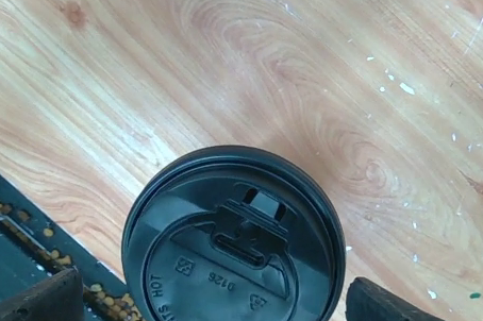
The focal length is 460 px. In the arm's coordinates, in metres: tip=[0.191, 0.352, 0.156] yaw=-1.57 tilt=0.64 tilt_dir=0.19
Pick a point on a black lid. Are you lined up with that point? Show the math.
Black lid: at (234, 247)
Spot straight below the gripper: (224, 260)
Gap right in the image ≈ 0.004 m
Gap up in the image ≈ 0.006 m
Image right, in the arm's axes = (cos(yaw), sin(yaw)) = (cos(-1.57), sin(-1.57)) = (0.001, -1.000)
Image up, in the arm's axes = (-sin(yaw), cos(yaw)) = (1.000, 0.001)
Move = gap right · image right + gap up · image up = 0.004 · (0.001, -1.000) + 0.006 · (1.000, 0.001) = (0.006, -0.004) m
Target = tip + move = (0.191, 0.352) + (0.006, -0.004) = (0.197, 0.348) m
Distance to move = √(0.006² + (-0.004)²) = 0.007 m
Lined up (within 0.02 m)? 0.007 < 0.02, so yes
